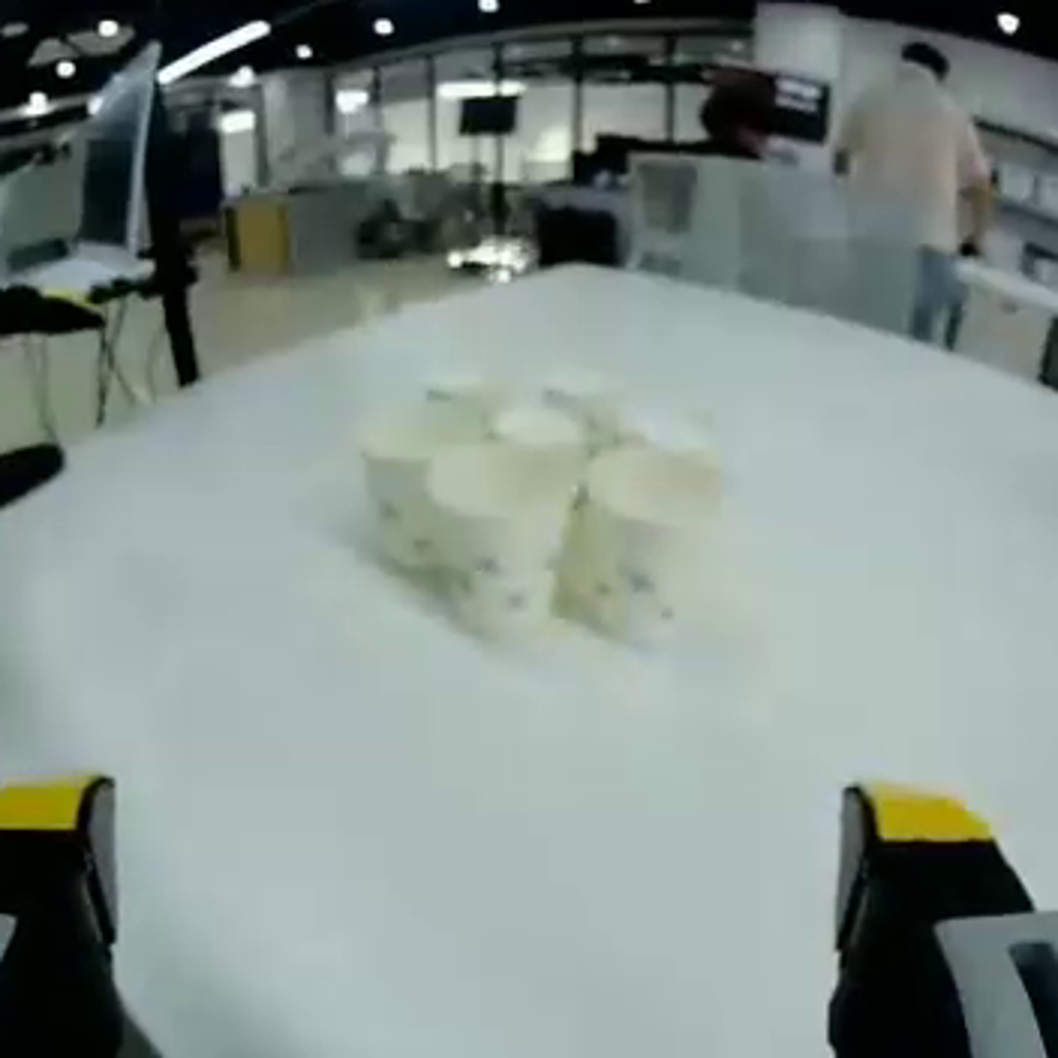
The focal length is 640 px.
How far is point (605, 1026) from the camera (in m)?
0.15
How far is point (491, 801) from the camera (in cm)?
24.1
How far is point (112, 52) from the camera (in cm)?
377.6
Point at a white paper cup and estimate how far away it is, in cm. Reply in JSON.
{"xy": [503, 500], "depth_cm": 29.4}
